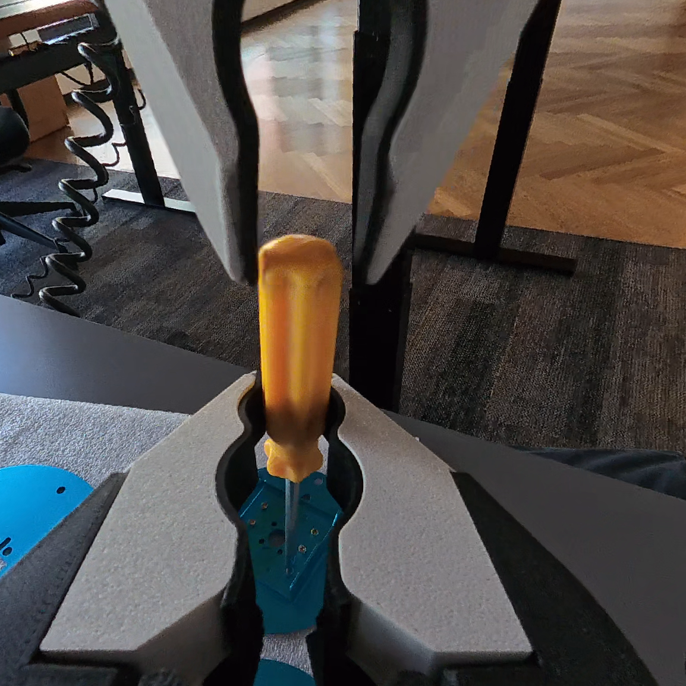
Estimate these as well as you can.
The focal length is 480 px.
Find how much deeper the foam sheet at (23, 434) is than the yellow screwdriver at (298, 341) in this image. Answer: approx. 15.2 centimeters
At what distance from the camera does the point at (287, 423) appear? Answer: approx. 11.6 centimeters
What's the camera's distance to the point at (276, 347)? Answer: approx. 10.3 centimeters
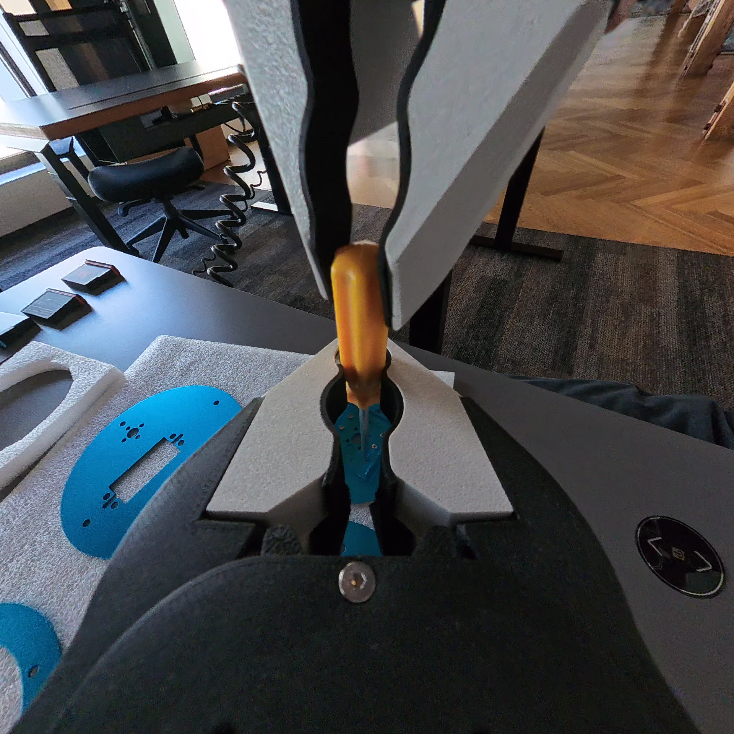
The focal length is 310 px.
At what distance from the camera does the small blue plate at (359, 480) appear? Answer: approx. 18.7 centimeters
What's the camera's distance to the orange-handled screwdriver at (359, 309)? Answer: approx. 8.5 centimeters
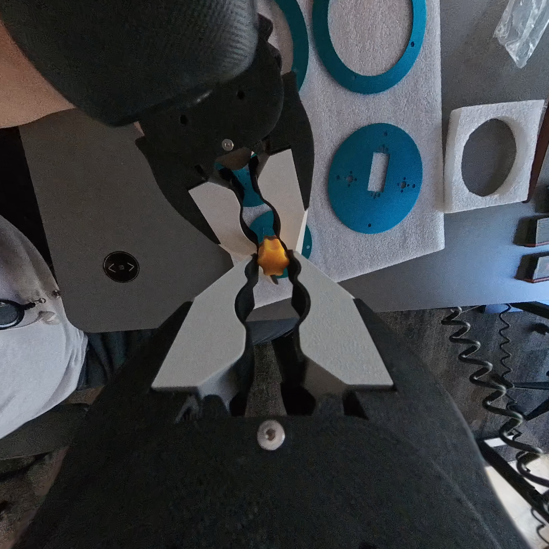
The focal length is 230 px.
At what distance from the camera does the screwdriver at (272, 256) appear? Answer: approx. 12.4 centimeters
What's the camera's distance to the grey table at (104, 208)? Answer: approx. 23.2 centimeters
